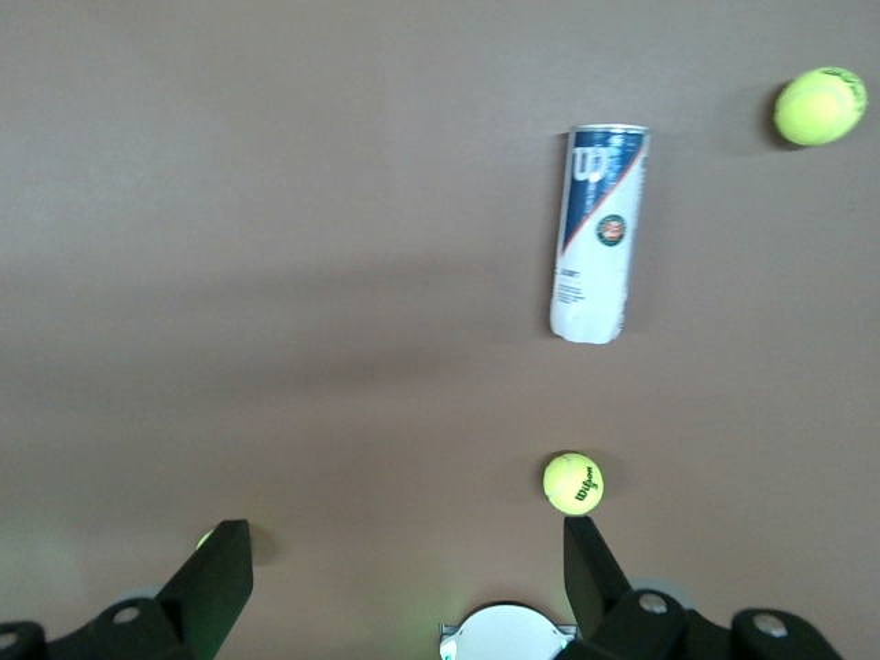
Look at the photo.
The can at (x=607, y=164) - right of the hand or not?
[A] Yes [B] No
[A] Yes
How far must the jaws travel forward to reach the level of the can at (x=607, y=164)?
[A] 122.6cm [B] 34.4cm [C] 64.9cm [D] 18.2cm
[B] 34.4cm
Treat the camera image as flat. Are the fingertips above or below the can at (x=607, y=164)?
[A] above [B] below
[B] below
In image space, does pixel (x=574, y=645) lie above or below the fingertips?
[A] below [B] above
[A] below
